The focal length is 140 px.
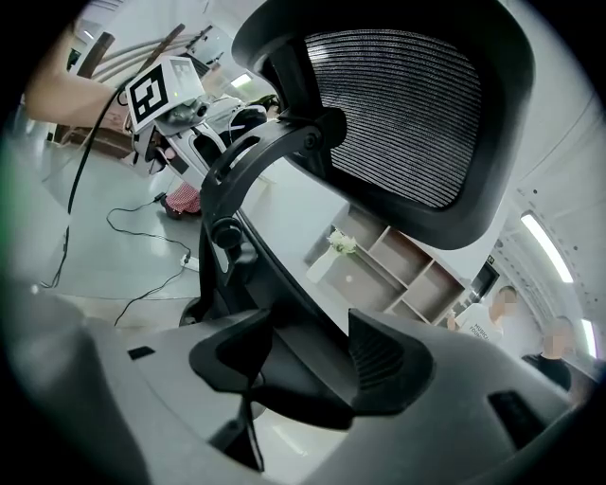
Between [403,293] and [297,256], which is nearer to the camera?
[403,293]

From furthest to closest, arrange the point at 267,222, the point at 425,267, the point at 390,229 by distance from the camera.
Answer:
the point at 267,222, the point at 390,229, the point at 425,267

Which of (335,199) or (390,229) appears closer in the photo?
(390,229)

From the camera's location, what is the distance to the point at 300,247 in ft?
3.632

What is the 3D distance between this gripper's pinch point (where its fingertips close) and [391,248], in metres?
0.880

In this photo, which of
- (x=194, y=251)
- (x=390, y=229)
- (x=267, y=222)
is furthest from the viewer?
(x=267, y=222)

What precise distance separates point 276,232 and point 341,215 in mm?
595

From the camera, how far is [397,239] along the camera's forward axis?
31.08 inches

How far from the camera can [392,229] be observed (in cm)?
80.6

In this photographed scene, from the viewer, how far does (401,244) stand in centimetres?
77.2

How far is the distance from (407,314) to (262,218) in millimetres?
1411

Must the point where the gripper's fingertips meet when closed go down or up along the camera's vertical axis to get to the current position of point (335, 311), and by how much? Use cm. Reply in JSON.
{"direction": "down", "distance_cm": 33.0}

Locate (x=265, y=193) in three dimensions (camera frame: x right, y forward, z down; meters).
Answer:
(-0.389, 1.342, -0.472)

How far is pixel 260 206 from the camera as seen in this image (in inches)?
53.70

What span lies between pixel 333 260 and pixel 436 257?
591 mm

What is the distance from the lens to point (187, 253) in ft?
2.769

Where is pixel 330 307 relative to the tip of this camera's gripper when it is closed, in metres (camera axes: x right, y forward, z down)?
(0.148, 0.634, 0.308)

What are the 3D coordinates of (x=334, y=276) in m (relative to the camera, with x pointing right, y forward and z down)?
(0.218, 1.030, 0.255)

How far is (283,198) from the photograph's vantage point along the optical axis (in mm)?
1259

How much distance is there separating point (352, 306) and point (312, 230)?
24.02 inches

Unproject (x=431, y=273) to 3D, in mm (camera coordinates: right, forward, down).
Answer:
(749, 680, 188)

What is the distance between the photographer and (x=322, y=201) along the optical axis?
3.436 feet

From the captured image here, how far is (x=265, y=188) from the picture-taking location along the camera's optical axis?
1279mm

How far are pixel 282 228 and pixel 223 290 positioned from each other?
3.026 feet

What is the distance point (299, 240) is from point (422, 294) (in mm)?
929

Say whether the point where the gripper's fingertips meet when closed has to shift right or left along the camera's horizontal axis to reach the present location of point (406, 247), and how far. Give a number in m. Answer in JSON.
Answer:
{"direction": "right", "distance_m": 0.616}
